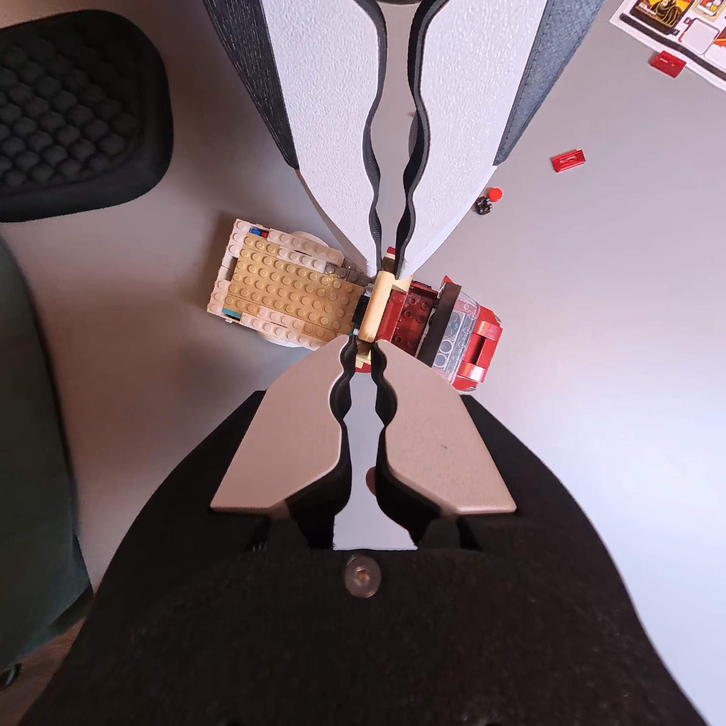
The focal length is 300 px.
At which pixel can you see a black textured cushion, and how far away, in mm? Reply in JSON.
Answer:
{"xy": [74, 114], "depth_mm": 208}

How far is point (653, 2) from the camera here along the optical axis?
0.606ft

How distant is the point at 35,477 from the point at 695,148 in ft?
1.53

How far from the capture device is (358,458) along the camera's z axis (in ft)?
0.70

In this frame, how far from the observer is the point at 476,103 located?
82mm

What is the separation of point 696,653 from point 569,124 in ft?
1.13

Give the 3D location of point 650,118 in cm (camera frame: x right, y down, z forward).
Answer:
(17.7, -15.0, 18.7)

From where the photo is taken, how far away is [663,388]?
7.51 inches

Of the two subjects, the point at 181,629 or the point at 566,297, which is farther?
the point at 566,297

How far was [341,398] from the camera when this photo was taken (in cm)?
10.5

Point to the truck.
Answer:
[353, 310]

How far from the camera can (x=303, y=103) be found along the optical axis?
3.32 inches

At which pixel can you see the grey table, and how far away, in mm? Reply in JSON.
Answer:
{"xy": [589, 353], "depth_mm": 195}

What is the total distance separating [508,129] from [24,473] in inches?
12.32

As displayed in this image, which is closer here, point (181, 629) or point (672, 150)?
point (181, 629)

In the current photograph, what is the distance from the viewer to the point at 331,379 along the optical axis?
10.1 centimetres

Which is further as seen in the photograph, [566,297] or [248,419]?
[566,297]

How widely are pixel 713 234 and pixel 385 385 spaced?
239 mm

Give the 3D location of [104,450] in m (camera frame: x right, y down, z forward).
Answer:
(-0.200, 0.068, 0.235)

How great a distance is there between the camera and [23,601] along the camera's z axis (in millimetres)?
184
